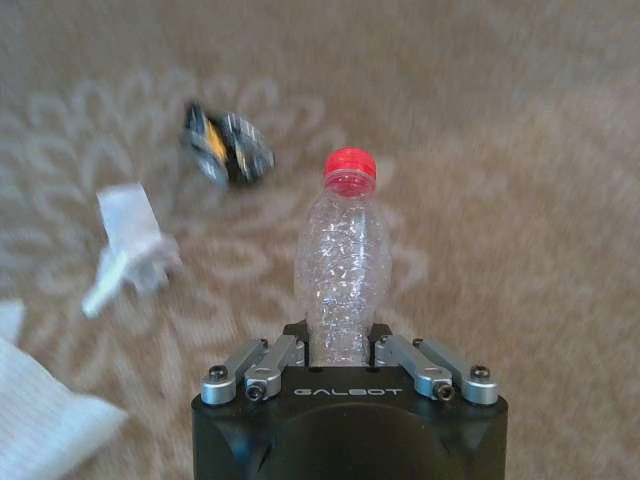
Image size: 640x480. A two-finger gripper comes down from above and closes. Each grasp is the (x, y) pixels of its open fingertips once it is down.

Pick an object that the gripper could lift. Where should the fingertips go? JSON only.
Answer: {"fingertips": [[177, 180], [260, 125]]}

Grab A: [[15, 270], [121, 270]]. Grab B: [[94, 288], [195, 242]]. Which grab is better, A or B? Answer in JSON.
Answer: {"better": "B", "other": "finger_hits_object"}

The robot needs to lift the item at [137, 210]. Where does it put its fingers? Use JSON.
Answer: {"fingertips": [[94, 221], [163, 286]]}

